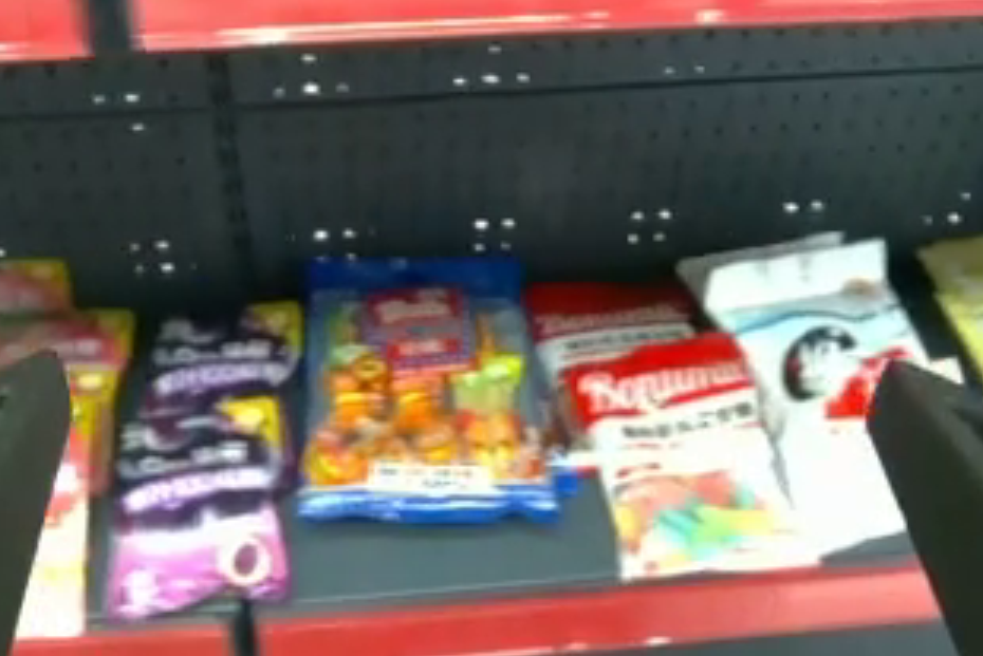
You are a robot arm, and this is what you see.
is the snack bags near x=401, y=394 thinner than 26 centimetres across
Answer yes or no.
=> yes
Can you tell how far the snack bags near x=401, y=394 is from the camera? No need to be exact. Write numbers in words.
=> sixty-nine centimetres
